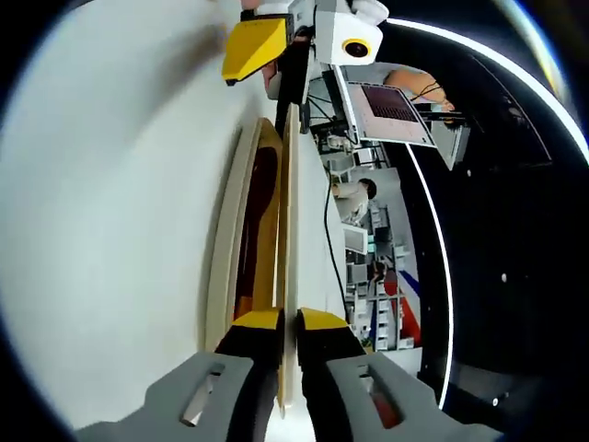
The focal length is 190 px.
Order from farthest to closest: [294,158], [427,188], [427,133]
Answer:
1. [427,188]
2. [427,133]
3. [294,158]

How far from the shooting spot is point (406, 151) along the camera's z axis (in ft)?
14.475

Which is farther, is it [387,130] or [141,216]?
[387,130]

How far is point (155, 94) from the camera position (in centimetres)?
7.5

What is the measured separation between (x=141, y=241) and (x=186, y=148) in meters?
0.065

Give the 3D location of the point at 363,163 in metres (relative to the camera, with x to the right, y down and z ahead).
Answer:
(2.166, -1.764, 5.495)

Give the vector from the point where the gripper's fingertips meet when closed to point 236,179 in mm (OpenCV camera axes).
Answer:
(-53, -86, 10)

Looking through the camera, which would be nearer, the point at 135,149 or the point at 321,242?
the point at 135,149

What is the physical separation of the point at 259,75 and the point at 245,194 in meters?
0.205

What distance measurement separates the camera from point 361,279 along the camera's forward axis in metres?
4.073

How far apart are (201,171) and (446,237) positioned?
14.602 feet

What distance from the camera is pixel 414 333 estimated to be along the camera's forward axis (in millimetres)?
3406

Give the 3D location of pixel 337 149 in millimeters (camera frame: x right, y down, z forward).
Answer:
(946, -1505, 3826)

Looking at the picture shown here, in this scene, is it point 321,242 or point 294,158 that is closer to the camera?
point 294,158

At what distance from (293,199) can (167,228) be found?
81 millimetres

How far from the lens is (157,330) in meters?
0.070

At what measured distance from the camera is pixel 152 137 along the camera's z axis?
0.079 metres

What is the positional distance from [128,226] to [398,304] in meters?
5.042

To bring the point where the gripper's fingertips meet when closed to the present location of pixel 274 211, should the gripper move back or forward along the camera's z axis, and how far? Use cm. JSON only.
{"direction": "forward", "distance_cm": 3.3}

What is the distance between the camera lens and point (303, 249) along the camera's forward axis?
320 mm

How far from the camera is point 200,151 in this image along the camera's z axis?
0.118 m

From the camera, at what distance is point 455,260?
275.2 centimetres

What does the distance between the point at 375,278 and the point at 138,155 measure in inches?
194.37

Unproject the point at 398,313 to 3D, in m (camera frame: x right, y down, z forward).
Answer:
(2.536, 2.227, 3.771)

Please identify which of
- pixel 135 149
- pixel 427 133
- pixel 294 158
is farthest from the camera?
pixel 427 133

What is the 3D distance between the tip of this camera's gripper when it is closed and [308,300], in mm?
214

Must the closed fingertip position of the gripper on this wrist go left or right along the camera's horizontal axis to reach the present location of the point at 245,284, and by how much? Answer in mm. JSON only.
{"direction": "left", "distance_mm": 43}
